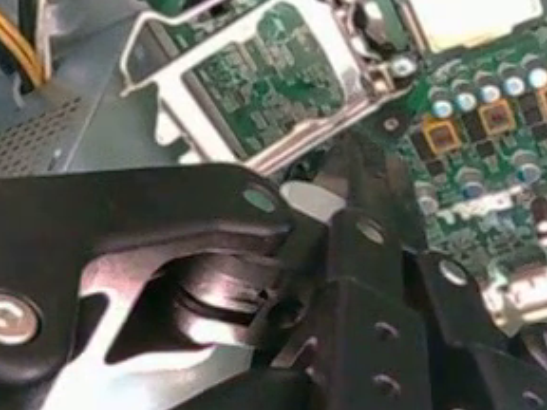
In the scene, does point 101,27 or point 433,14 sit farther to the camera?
point 101,27

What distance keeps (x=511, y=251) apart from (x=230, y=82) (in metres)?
0.122

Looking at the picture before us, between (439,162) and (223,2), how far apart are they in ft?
0.299

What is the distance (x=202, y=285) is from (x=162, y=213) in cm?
1.7

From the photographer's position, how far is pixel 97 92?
208mm

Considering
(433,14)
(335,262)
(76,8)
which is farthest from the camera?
(76,8)

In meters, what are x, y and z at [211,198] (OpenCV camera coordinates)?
(-0.009, -0.001, 0.112)

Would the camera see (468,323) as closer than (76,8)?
Yes

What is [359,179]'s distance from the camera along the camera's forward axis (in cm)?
15.0

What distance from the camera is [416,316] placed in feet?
0.329

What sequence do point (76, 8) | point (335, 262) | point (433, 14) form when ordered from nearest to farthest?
point (335, 262), point (433, 14), point (76, 8)

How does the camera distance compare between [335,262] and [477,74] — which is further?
[477,74]

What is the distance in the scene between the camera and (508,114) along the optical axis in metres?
0.227

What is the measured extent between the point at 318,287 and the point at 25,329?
4.5 cm

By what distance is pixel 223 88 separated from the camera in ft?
0.791

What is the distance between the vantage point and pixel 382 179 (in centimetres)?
15.4

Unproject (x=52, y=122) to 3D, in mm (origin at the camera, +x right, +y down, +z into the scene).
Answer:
(-60, -22, 207)

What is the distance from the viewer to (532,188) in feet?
0.839

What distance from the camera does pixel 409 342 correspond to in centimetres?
9.4

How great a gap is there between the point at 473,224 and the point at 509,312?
42mm

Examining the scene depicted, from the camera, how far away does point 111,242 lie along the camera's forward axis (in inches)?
3.73

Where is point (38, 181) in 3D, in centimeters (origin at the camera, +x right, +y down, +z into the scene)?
(-3.0, -0.3, 9.7)
